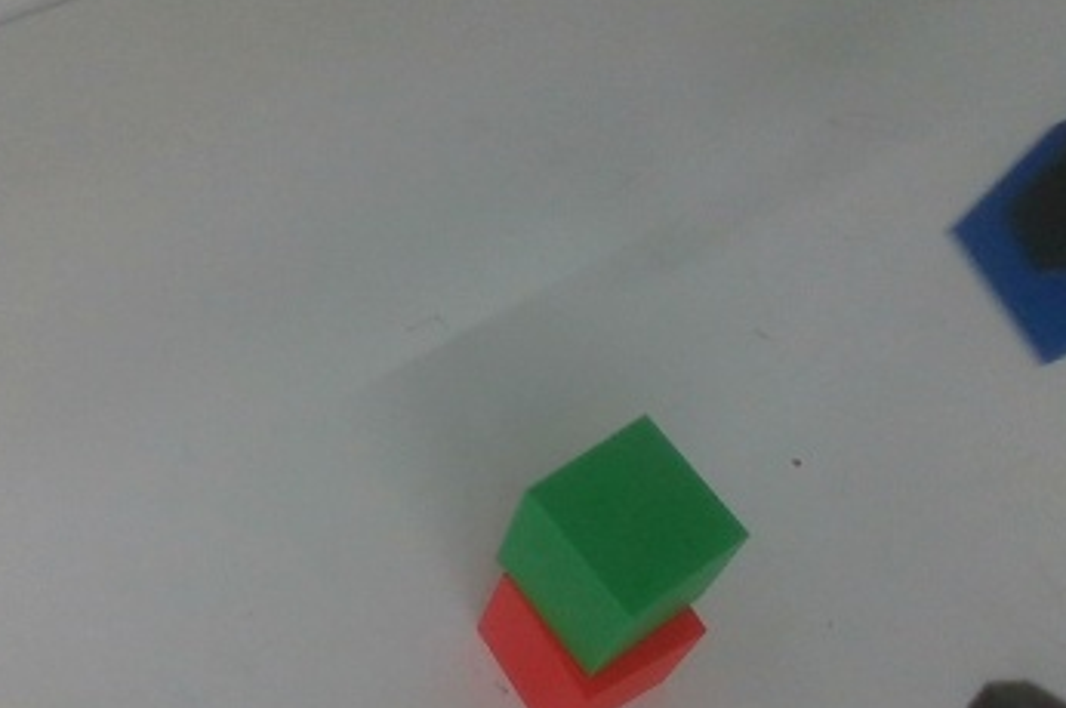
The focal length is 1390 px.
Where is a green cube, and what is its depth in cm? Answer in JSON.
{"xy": [626, 534], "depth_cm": 39.3}
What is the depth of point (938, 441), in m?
0.575
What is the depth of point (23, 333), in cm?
54.6
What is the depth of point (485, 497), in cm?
53.6
